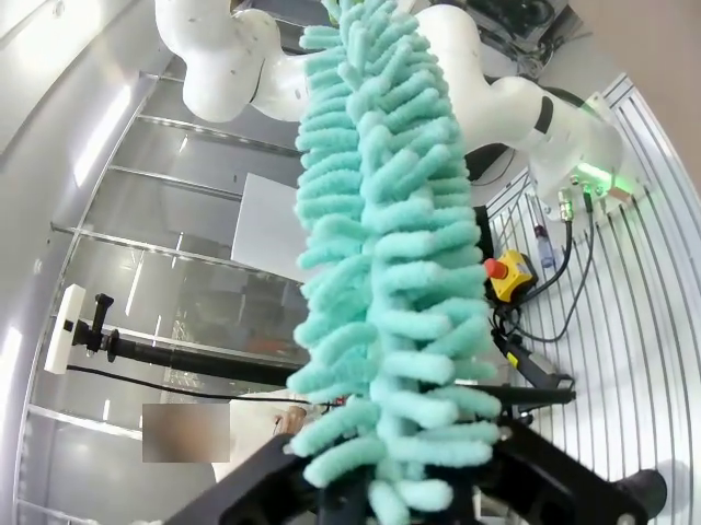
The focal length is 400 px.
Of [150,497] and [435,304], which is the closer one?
[435,304]

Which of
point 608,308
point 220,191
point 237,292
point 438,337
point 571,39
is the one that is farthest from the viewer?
point 220,191

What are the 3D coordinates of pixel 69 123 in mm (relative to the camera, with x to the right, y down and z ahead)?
(-1752, -915, 1884)

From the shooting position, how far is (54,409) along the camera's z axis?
5.800 ft

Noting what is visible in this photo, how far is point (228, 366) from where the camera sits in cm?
34.0

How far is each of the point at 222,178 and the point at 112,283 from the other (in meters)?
1.15

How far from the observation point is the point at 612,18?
0.42 meters

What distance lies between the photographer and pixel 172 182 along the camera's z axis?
2.65 meters

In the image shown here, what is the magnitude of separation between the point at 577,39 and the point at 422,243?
2.46 metres

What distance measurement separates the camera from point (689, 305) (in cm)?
40.1

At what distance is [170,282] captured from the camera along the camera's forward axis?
2392 mm

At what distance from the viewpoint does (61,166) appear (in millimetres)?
1960

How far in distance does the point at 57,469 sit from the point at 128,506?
1.626 ft

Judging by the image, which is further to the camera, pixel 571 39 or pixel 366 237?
pixel 571 39

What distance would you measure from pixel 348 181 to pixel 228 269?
2.61 m

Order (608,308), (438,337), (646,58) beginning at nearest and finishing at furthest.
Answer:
1. (438,337)
2. (646,58)
3. (608,308)

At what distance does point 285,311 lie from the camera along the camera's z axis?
2.63 metres

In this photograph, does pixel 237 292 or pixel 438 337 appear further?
pixel 237 292

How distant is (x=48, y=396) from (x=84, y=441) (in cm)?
35.3

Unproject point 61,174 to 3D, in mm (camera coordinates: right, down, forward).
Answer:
(-1846, -610, 1983)

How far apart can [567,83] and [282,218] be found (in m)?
1.95

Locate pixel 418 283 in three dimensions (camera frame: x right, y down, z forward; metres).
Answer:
(0.018, 0.004, 0.104)

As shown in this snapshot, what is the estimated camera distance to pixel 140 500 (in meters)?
1.76
